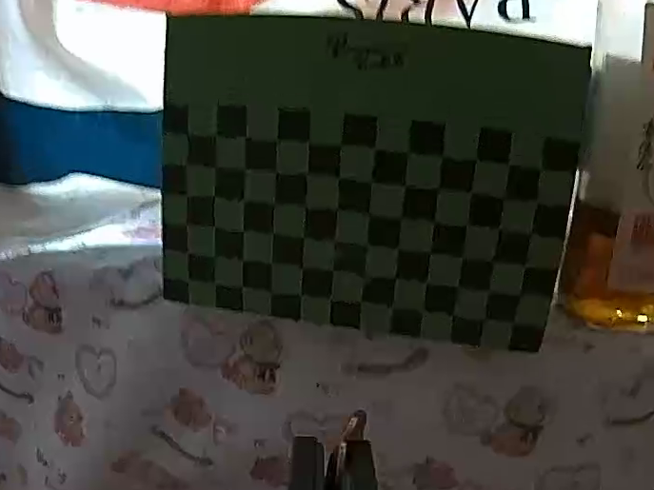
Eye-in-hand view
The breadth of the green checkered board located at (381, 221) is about 9 cm.
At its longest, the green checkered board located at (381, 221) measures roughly 17 cm.
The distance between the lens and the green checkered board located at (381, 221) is 23 cm.
